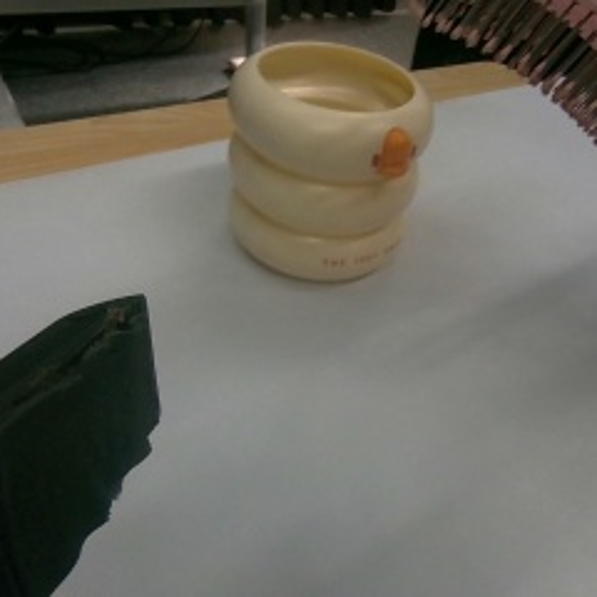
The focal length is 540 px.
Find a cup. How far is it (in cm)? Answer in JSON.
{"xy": [324, 155], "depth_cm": 24.0}
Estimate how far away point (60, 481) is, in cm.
6.5
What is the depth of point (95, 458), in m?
0.071
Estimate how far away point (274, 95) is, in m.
0.240
